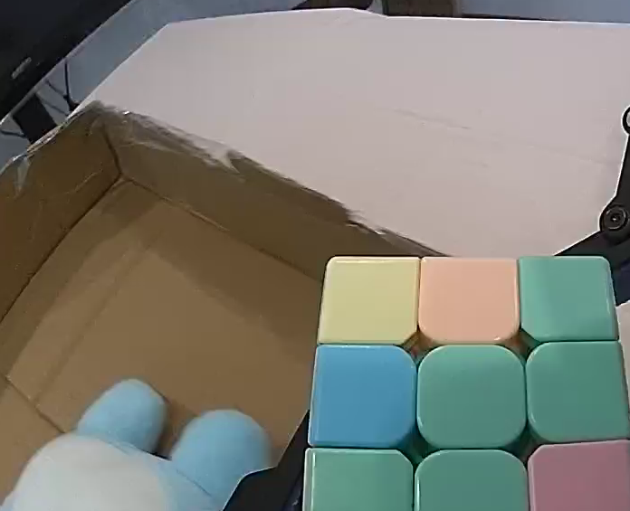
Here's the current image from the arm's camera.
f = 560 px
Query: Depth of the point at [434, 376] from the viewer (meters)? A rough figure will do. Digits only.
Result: 0.09
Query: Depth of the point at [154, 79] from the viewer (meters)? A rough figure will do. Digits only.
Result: 0.64
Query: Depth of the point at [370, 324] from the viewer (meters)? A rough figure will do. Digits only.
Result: 0.10
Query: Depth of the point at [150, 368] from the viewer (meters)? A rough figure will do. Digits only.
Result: 0.28
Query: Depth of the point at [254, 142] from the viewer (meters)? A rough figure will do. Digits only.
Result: 0.48
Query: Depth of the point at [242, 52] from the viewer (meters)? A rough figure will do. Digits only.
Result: 0.61
